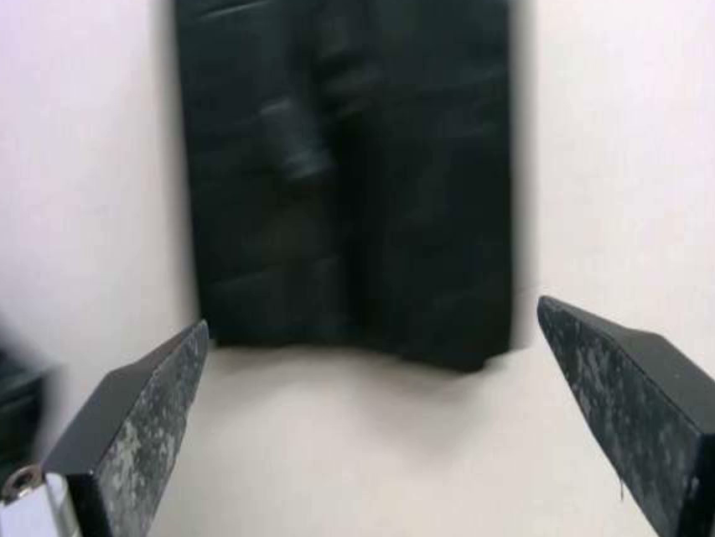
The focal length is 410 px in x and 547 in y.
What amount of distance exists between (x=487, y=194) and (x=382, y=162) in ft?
0.30

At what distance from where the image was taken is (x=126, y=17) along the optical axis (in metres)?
0.44

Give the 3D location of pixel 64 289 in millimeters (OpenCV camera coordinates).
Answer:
(-395, 21, 531)

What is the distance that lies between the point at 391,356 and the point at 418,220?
12.5 cm

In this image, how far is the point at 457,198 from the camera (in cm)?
35.3

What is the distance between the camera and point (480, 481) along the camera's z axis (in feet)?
1.46

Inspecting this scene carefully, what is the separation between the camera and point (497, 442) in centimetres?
43.4

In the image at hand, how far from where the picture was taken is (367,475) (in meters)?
0.48

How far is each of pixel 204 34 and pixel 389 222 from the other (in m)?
0.21

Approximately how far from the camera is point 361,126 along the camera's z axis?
1.194ft

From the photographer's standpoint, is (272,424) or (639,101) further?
(272,424)

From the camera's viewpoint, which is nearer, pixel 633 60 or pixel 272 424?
pixel 633 60

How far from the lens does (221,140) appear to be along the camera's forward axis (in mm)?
378

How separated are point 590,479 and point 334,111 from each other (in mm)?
376

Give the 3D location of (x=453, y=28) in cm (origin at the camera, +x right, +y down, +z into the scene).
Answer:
(7.6, -14.4, 33.2)

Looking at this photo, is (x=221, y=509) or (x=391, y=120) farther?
(x=221, y=509)

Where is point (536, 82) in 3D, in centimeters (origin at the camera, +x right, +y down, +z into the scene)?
(15.9, -12.4, 37.0)

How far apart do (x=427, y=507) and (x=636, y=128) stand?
13.91 inches

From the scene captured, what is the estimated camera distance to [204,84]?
37.1cm

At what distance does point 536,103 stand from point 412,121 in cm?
11.7

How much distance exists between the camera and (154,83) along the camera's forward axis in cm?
44.9
